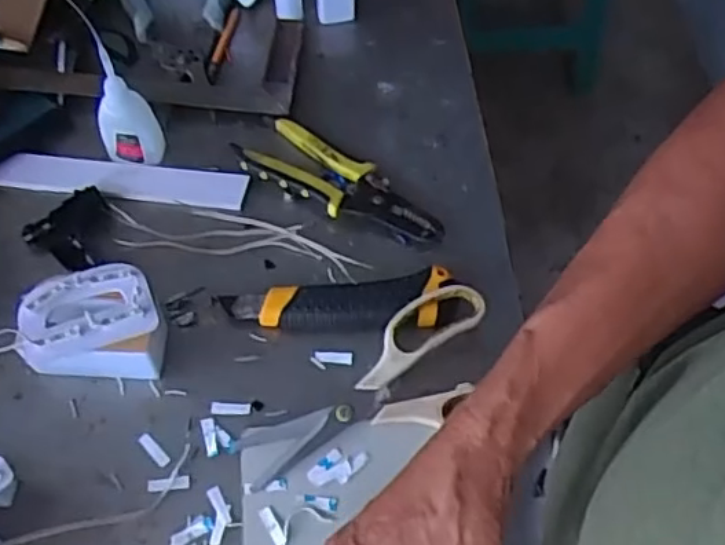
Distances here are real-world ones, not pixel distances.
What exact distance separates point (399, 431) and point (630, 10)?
4.924 ft

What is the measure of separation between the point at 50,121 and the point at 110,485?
0.301 meters

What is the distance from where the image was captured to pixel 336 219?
0.587 m

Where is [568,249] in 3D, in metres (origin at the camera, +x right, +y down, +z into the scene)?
(0.386, -0.042, 1.450)

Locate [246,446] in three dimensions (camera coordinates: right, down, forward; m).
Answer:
(-0.073, 0.109, 0.496)

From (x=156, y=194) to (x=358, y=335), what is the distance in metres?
0.192

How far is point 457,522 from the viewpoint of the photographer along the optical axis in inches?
12.94

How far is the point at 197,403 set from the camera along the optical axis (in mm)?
519

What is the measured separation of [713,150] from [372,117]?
12.65 inches

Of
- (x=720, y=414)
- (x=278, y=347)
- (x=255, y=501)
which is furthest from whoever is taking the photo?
(x=278, y=347)

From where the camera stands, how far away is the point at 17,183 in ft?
1.972

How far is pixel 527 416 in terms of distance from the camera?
0.348 m

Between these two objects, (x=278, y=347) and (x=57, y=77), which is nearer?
(x=278, y=347)

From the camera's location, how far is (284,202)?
59.8 centimetres

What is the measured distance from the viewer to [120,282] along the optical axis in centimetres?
51.0

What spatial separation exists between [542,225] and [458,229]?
3.155 ft

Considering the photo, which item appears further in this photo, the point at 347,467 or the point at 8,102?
the point at 8,102

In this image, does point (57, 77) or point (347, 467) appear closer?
point (347, 467)

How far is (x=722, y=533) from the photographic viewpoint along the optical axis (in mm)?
252

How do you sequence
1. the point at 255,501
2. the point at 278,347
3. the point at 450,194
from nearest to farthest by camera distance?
the point at 255,501 → the point at 278,347 → the point at 450,194

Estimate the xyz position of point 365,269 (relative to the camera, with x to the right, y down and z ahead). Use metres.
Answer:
(0.002, -0.002, 0.554)

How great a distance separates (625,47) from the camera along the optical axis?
1763 millimetres

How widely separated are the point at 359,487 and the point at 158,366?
151 mm
